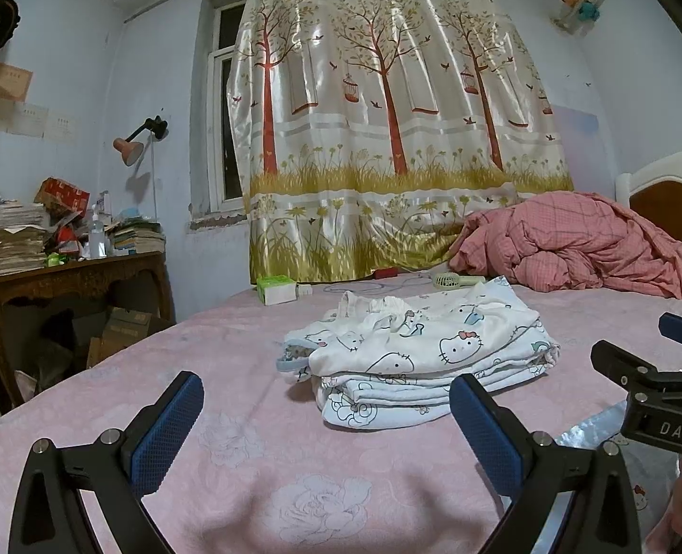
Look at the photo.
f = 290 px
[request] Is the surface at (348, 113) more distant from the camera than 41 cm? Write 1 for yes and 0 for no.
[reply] 1
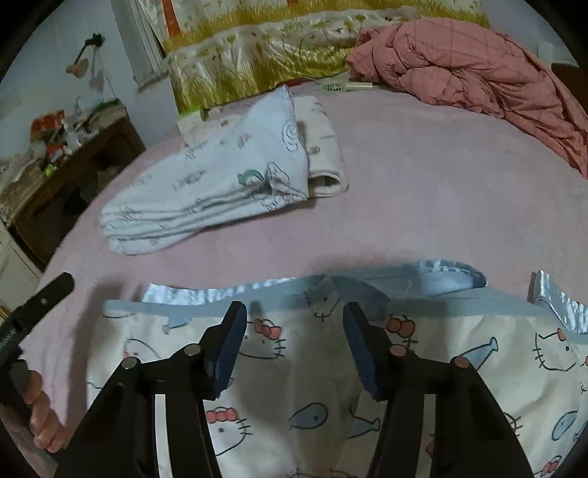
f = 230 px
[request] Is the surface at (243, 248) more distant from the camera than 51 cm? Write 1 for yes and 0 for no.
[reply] 0
